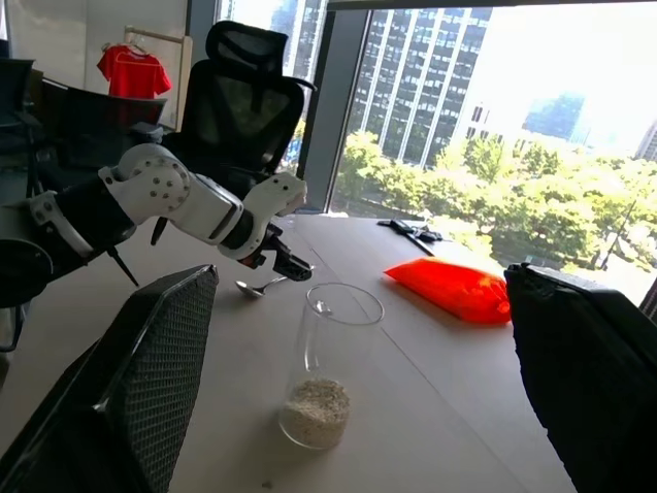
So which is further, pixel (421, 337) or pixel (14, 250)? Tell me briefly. Farther: pixel (421, 337)
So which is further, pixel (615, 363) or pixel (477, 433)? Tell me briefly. Farther: pixel (477, 433)
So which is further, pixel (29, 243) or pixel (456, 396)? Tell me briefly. Farther: pixel (456, 396)
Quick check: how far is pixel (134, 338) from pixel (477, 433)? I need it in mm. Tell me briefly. I get 413mm.
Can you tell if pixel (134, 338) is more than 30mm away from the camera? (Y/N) Y
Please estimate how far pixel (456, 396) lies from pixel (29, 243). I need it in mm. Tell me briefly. I'd say 428mm.
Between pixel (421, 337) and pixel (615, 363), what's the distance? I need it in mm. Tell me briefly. Just about 504mm.
